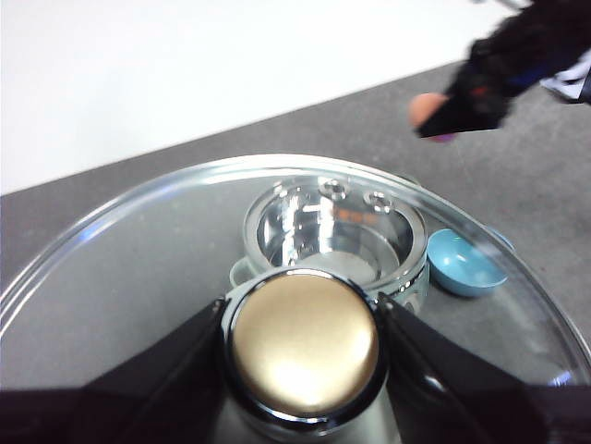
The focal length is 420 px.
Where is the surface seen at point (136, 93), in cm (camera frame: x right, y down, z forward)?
(-33.4, -25.8, 84.6)

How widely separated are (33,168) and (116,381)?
0.92 meters

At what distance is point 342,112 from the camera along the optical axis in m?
1.01

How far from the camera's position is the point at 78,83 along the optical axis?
0.78 meters

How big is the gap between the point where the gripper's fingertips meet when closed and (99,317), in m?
0.09

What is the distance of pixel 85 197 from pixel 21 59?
258 millimetres

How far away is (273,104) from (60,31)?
1.497 ft

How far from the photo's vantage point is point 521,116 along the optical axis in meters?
0.96

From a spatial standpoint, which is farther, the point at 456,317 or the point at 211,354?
the point at 456,317

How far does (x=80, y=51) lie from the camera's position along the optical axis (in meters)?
0.75

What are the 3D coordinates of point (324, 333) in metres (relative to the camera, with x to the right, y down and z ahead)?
(0.005, 0.027, 0.101)

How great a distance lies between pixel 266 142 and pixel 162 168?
227 mm

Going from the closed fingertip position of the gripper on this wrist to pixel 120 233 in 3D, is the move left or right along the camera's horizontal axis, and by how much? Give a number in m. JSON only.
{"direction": "left", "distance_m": 0.079}

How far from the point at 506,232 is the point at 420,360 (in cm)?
68.4

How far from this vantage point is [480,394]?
69mm

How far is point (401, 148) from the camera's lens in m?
0.89

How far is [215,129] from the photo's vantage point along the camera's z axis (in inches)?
38.66

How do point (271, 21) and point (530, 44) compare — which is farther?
point (271, 21)

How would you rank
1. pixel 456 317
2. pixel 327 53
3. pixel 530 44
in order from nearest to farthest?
1. pixel 530 44
2. pixel 456 317
3. pixel 327 53

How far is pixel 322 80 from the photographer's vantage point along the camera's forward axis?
1039 mm

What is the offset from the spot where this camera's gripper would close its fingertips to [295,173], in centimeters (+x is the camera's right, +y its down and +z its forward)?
(-0.3, -5.1, 7.2)

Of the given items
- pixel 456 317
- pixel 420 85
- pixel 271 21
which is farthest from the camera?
pixel 420 85

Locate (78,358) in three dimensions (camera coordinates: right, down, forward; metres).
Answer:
(-0.087, 0.053, 0.165)

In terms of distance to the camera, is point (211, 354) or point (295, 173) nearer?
point (211, 354)

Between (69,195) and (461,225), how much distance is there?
82.4 centimetres

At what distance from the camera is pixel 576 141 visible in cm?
87.7

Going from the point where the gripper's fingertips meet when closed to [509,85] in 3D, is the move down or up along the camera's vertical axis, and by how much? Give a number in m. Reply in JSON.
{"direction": "up", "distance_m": 0.153}
